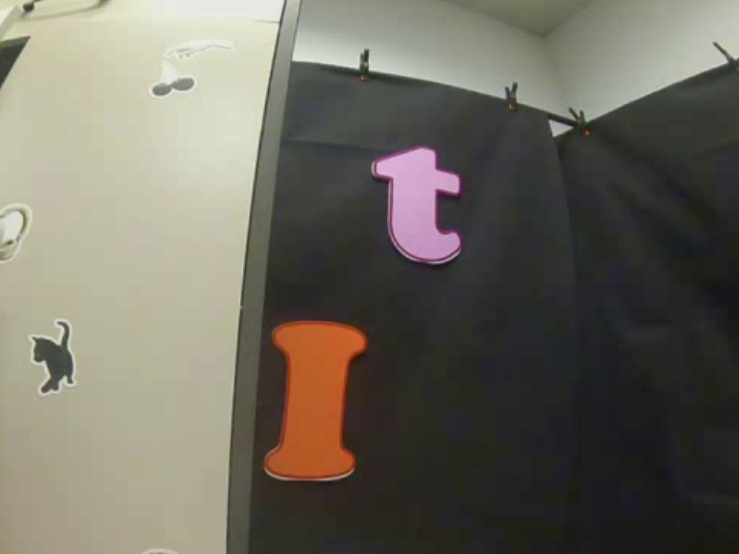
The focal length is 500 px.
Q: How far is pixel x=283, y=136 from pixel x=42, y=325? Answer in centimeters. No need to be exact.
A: 77 cm.
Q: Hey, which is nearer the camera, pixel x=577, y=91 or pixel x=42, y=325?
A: Pixel x=42, y=325.
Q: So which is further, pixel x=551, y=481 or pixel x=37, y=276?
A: Pixel x=551, y=481.
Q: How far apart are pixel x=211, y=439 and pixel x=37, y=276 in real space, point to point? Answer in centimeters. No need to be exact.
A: 21 cm.
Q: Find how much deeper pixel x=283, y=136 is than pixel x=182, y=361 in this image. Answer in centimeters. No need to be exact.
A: 65 cm.
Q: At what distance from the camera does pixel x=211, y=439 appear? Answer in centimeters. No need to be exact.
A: 34 cm.
